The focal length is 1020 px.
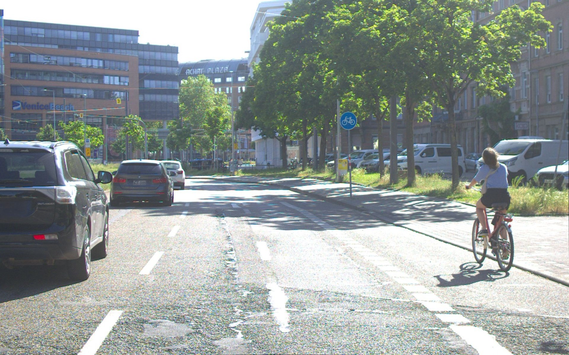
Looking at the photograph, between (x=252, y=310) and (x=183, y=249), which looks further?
(x=183, y=249)

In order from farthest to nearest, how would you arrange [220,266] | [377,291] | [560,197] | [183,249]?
[560,197] > [183,249] > [220,266] > [377,291]

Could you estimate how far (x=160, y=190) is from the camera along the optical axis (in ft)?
95.3

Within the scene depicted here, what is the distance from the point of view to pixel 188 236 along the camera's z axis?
737 inches

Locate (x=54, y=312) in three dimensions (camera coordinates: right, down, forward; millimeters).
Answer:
(-2257, 1364, 10070)

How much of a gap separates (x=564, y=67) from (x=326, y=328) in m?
63.6

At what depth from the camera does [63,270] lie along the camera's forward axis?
1159 centimetres

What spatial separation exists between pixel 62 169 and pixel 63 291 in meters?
1.43

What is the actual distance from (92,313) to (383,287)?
3665 mm

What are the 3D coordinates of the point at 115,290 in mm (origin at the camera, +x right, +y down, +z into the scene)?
(-1887, 1307, 11433)

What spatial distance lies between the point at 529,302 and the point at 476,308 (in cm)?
85

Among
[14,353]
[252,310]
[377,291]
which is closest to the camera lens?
[14,353]

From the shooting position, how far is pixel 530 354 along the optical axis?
825 cm

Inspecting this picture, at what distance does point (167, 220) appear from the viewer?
2317 cm

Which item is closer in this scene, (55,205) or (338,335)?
(338,335)

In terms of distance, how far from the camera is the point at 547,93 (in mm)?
73659

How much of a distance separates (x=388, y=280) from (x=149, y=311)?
12.1 feet

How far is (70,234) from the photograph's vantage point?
1098 centimetres

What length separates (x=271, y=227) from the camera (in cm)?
2135

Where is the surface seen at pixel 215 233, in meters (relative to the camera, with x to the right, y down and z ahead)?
(-1.28, 1.14, 19.41)

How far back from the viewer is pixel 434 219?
79.0 feet

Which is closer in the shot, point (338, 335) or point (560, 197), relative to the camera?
point (338, 335)

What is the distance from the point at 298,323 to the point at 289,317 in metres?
0.23
